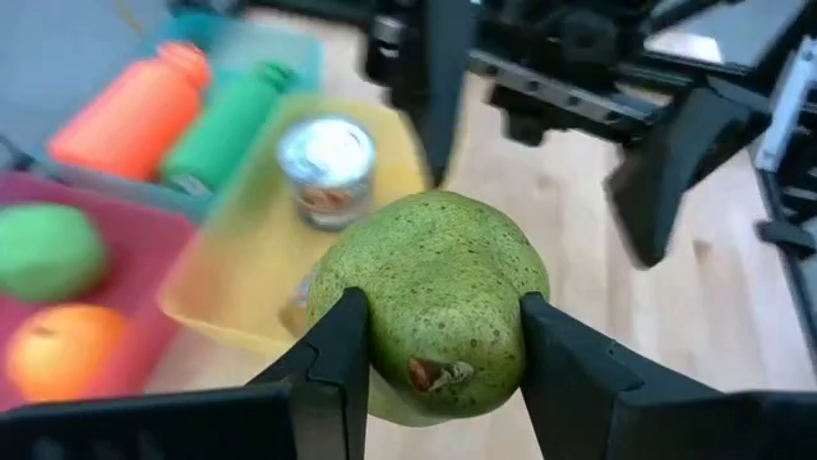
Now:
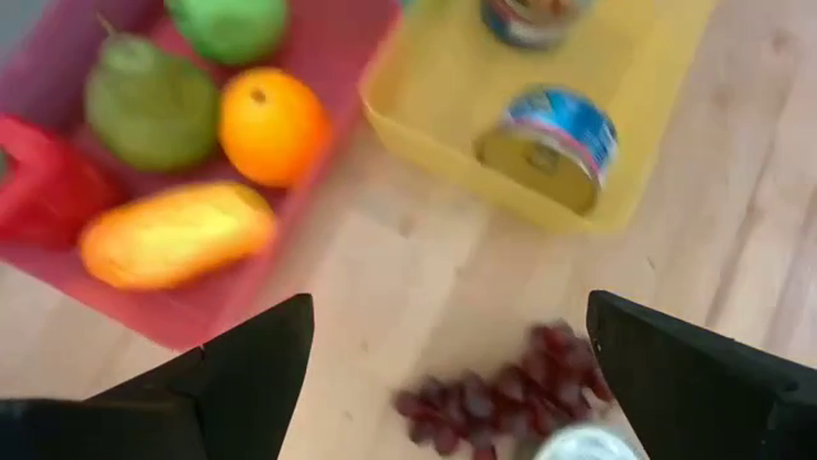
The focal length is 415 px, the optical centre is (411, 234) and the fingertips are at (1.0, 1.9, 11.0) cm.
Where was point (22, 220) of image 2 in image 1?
out of view
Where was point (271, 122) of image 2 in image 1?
[54, 352]
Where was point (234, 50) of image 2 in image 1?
[41, 291]
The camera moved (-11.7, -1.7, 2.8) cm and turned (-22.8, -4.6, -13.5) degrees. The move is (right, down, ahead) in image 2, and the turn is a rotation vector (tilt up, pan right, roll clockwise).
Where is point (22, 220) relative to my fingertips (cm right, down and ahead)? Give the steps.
Same point in image 1: out of view, so can't triangulate
Estimated depth ≈ 22.7 cm
Right of the camera ≈ -21.6 cm
Down from the camera ≈ -0.8 cm
Offset = (right, down, depth) - fingertips = (-21.6, -0.8, 22.7) - (1.0, 1.9, 11.0) = (-22.6, -2.7, 11.7) cm
Is that point where the fingertips would close? no
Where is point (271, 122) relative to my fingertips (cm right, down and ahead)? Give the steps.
Same point in image 1: (54, 352)
Lens distortion: small
Without the rotation = (54, 352) rotated by (22.8, 4.6, 13.5) degrees = (109, 105)
Shift in x = 109 - 271 = -162 px
Pixels from centre = 109 - 411 = -302 px
Depth = (focal length × move right - pixels from centre × move ahead) / shift = (415 × (-11.7) - (-302) × 2.8) / (-162) = (-4855.5 - (-845.6)) / (-162) = -4009.9 / (-162) = 24.8 cm
Right of the camera ≈ -8.5 cm
Down from the camera ≈ -6.8 cm
Offset = (right, down, depth) - fingertips = (-8.5, -6.8, 24.8) - (1.0, 1.9, 11.0) = (-9.5, -8.7, 13.8) cm
Is that point where the fingertips would close? no
